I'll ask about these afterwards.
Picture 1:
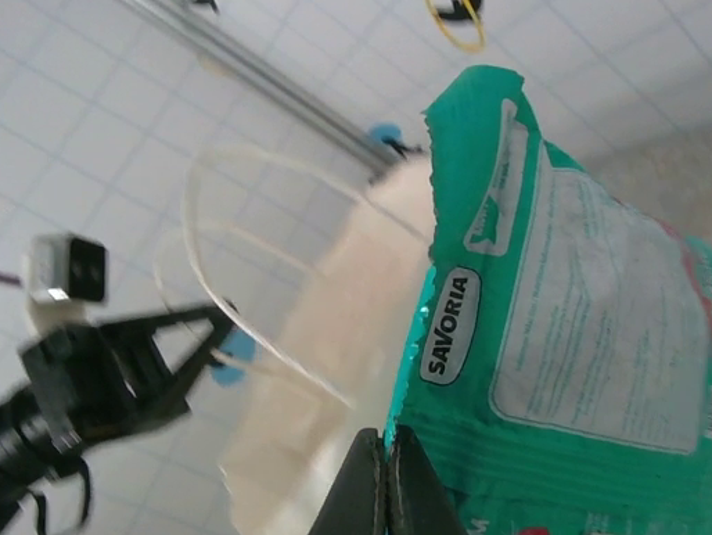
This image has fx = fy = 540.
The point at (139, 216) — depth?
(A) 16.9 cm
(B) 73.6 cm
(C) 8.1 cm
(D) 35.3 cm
B
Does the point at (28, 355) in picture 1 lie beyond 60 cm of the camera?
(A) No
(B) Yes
A
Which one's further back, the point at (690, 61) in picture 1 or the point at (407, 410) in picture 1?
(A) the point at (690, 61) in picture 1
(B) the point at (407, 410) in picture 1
A
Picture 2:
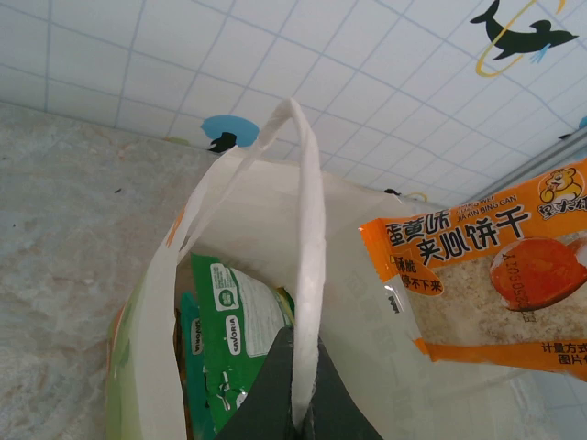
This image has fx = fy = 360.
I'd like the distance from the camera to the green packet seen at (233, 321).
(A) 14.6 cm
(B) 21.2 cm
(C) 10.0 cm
B
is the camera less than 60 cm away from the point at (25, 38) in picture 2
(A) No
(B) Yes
B
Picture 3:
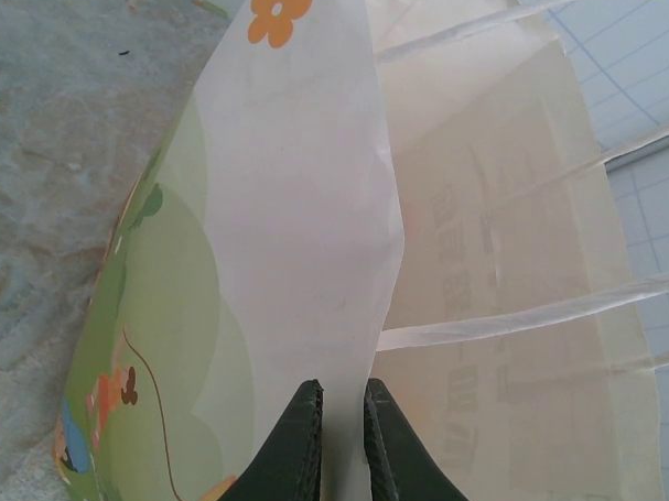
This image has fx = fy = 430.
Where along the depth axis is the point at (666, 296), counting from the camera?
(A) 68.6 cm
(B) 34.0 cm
A
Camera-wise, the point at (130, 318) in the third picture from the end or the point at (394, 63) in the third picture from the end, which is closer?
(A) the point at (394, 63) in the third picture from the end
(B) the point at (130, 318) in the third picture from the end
B
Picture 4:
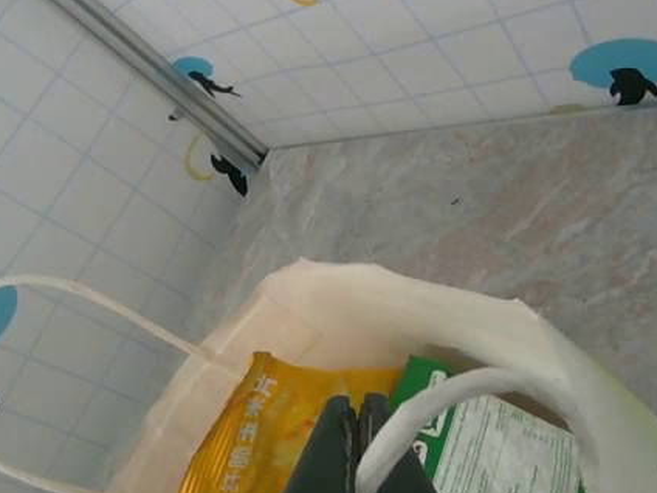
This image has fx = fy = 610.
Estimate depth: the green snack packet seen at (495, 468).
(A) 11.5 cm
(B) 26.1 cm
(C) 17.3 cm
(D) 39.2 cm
B
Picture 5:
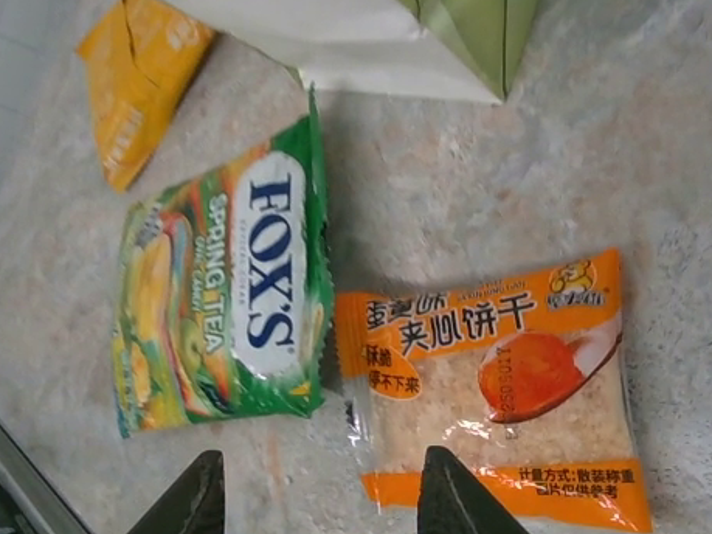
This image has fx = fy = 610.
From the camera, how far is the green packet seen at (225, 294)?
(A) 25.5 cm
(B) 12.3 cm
A
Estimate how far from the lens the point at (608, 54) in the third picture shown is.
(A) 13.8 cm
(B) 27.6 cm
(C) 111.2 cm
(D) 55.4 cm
D
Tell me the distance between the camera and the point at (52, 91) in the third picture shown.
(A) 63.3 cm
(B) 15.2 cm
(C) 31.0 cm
C
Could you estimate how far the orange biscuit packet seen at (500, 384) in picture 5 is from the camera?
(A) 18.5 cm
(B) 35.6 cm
A
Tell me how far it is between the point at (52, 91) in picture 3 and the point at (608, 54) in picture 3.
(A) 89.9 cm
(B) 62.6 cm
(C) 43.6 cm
B
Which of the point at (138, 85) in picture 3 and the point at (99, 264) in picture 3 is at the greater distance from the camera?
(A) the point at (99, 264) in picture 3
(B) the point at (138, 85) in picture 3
B
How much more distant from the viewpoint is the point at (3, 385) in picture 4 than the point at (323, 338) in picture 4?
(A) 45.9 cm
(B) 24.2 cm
A
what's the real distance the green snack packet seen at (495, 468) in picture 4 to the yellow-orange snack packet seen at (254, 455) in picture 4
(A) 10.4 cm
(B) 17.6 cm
A
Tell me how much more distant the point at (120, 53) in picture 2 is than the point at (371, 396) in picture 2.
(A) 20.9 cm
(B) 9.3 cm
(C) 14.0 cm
C
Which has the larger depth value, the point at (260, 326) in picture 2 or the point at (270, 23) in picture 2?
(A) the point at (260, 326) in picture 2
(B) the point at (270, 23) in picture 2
B
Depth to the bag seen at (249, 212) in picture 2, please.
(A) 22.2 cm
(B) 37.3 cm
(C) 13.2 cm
A
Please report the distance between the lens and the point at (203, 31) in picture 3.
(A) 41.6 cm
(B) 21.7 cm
A
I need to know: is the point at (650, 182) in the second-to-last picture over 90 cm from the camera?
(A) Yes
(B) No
B
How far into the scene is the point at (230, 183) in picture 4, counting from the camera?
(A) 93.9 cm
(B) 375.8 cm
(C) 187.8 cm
A
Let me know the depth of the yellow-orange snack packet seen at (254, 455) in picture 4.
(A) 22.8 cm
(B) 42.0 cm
A
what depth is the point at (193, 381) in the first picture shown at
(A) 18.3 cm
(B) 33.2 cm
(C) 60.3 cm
B
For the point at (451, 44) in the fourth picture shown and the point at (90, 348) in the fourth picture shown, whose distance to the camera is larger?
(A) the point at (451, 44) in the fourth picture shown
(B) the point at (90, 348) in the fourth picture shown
B
